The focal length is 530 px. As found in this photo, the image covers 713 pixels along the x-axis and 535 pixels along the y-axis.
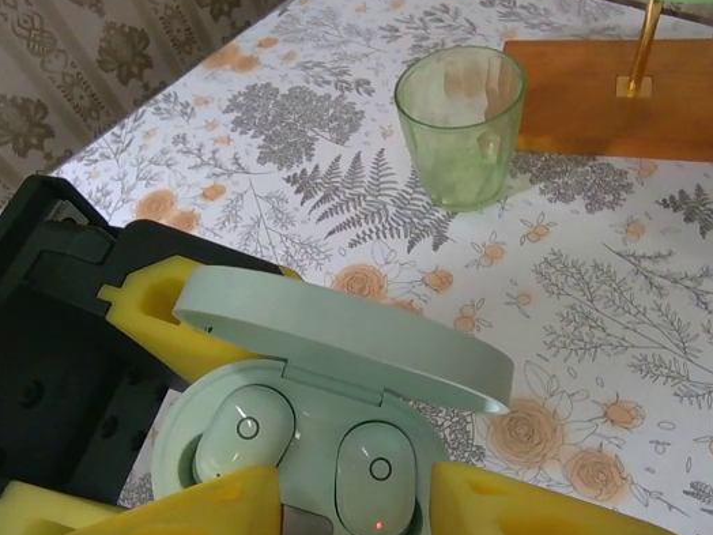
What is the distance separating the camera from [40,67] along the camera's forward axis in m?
0.56

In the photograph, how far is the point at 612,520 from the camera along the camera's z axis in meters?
0.07

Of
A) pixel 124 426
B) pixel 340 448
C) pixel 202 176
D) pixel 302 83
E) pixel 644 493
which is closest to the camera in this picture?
pixel 340 448

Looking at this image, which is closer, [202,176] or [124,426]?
[124,426]

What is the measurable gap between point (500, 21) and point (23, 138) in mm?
521

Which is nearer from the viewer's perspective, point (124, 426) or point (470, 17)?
point (124, 426)

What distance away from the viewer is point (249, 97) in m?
0.54

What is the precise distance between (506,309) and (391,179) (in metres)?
0.15

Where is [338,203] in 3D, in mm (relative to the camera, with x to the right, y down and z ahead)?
(-15, -52, 434)

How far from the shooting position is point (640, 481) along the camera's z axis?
0.905 feet

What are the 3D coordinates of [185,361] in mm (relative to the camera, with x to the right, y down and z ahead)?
(-38, 21, 117)

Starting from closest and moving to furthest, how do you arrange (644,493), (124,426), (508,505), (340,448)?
(508,505)
(340,448)
(124,426)
(644,493)

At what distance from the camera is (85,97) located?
0.61 m

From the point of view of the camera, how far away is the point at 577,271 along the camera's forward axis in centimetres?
35.5

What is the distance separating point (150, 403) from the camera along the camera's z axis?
15.2 centimetres

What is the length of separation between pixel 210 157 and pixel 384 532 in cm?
45.7

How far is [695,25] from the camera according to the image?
473 mm

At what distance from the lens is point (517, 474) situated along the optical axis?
0.949ft

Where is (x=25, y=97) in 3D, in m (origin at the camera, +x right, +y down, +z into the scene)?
(-0.355, -0.182, 0.564)

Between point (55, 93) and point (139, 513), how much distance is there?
63.7cm

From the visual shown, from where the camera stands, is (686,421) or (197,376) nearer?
(197,376)

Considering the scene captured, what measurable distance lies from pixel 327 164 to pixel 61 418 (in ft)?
1.19

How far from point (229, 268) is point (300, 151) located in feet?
1.34
